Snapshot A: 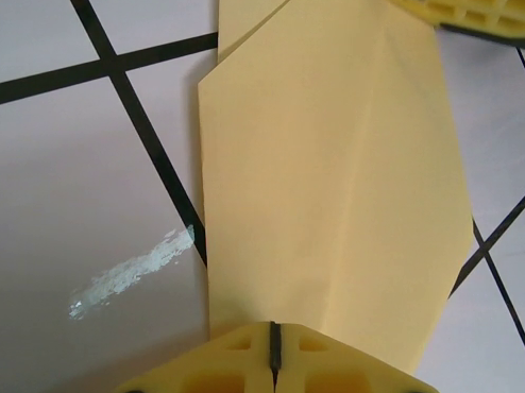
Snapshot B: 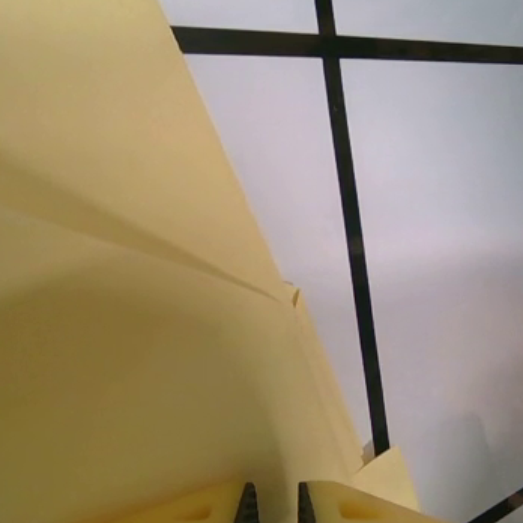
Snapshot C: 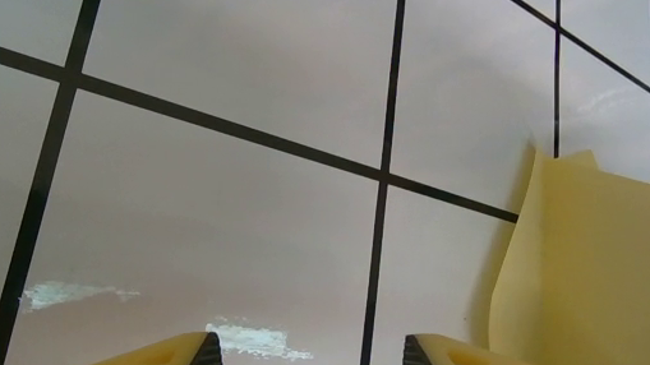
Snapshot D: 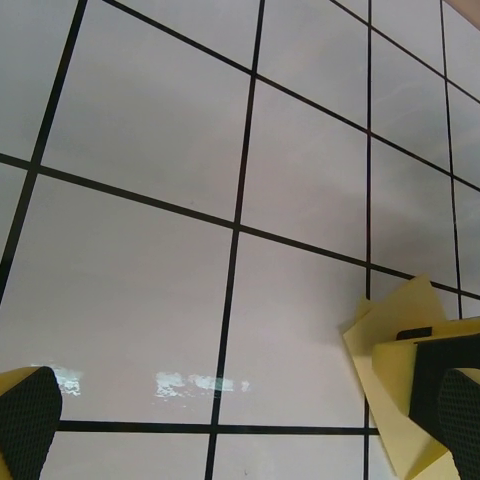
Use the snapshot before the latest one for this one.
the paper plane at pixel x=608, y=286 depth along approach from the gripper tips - 90 mm.
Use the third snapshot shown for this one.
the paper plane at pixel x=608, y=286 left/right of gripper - Right.
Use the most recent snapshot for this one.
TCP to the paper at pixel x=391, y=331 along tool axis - 135 mm.
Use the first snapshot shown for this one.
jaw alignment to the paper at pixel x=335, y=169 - Right 18 mm, up 24 mm.
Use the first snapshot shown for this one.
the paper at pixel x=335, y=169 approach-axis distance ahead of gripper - 45 mm.
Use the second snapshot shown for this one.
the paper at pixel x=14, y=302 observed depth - 74 mm.
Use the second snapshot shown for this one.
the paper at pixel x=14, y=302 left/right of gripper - Left.
